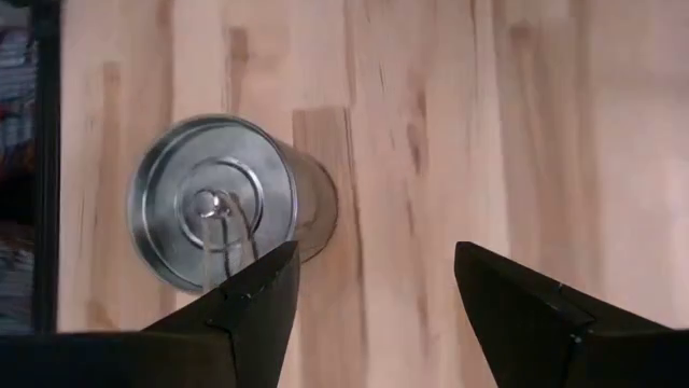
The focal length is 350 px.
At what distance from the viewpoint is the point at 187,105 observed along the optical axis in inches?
9.83

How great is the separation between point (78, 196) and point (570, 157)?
0.341 metres

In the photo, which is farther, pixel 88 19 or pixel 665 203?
pixel 88 19

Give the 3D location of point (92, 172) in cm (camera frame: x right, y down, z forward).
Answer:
(-19.5, -1.8, 25.9)

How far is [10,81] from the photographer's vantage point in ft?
0.905

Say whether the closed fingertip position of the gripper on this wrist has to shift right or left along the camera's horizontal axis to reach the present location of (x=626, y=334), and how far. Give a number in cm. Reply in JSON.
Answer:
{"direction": "right", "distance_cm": 2.9}

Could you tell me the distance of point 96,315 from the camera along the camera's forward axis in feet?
0.829

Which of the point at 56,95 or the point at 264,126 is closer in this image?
the point at 264,126

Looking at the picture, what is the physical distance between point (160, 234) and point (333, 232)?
0.106 metres

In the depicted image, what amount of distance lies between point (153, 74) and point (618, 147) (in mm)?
314

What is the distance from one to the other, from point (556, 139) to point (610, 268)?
82mm

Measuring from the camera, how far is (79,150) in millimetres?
261

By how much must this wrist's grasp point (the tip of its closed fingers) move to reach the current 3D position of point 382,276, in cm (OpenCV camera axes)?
(0.9, 3.2, 11.3)

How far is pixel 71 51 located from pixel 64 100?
0.039m

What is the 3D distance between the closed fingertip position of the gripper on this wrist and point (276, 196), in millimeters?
58

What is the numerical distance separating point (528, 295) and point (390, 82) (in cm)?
18.4

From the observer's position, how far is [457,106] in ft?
0.725

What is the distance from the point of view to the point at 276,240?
14.2 cm

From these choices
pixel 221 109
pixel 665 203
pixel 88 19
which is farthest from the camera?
pixel 88 19

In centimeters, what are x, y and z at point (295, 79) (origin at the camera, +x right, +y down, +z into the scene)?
(-3.9, -8.0, 23.8)

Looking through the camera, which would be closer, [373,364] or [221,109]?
[373,364]

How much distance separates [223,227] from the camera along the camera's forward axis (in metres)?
0.143

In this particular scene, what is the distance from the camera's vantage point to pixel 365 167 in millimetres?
228

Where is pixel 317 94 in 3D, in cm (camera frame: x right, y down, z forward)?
(-2.4, -6.9, 23.5)

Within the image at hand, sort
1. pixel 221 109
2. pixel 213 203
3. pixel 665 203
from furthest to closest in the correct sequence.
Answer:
pixel 221 109 → pixel 665 203 → pixel 213 203

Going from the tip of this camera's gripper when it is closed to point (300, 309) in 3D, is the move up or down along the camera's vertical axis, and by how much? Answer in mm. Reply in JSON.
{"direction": "down", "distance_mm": 56}

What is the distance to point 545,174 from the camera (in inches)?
8.30
